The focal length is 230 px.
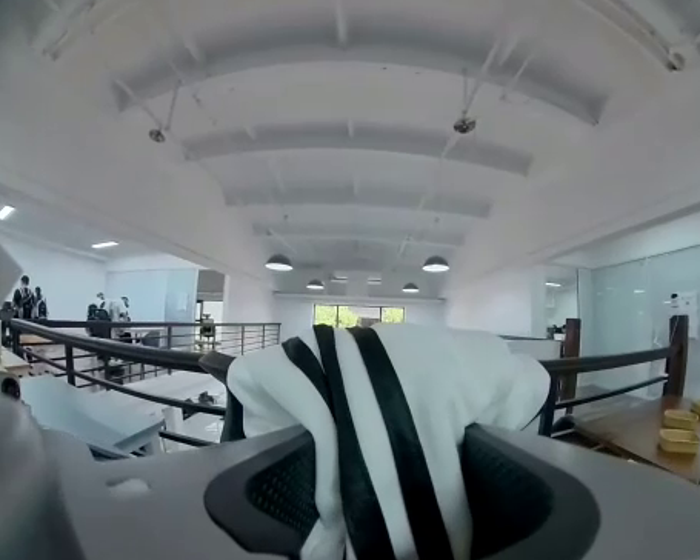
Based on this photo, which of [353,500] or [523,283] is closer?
[353,500]

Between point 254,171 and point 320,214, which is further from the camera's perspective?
point 320,214

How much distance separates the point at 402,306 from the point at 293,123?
528.1cm

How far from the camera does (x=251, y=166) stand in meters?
3.772

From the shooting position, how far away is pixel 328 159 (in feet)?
11.600

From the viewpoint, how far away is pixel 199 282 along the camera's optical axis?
577.5 cm

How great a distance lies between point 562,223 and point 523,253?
91.1cm

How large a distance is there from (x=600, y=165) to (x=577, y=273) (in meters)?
2.371

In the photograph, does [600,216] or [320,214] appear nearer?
[600,216]

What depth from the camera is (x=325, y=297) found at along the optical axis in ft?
21.965

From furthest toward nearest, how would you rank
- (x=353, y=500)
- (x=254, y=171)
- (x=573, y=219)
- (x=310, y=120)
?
(x=254, y=171) → (x=310, y=120) → (x=573, y=219) → (x=353, y=500)

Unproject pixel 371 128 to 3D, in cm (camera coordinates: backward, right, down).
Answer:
(-289.7, 21.0, -202.8)

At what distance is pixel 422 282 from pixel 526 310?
369.6cm

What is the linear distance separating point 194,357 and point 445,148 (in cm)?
347.6

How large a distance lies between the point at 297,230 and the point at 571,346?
5.601 m

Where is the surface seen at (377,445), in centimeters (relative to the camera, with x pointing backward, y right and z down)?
(-8.0, 0.9, 6.7)

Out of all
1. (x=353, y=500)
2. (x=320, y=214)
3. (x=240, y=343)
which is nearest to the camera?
(x=353, y=500)

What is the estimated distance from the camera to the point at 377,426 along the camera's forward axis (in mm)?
83

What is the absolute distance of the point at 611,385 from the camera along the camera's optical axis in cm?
199.7

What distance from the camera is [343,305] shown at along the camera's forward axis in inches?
263.13

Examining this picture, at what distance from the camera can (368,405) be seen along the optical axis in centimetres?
8.8

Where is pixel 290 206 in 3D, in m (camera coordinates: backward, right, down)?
(-4.717, -1.216, -1.460)

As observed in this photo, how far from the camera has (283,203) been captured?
457.9 cm
